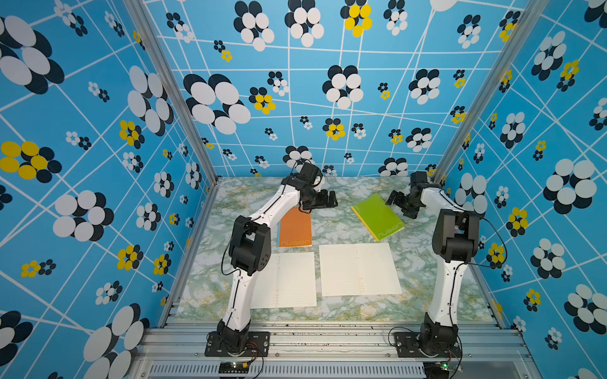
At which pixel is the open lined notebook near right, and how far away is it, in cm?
(356, 268), 92.7 cm
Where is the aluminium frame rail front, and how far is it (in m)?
(325, 349), 0.749 m
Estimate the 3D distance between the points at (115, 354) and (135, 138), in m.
0.635
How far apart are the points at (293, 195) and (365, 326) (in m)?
0.536
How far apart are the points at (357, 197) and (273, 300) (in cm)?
61.1
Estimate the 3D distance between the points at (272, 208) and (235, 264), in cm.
17.3
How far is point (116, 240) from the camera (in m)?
0.658
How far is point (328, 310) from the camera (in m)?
0.825
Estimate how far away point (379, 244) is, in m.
0.994
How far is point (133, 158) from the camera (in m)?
0.719
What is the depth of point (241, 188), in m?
1.196
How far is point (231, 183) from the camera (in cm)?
121.6
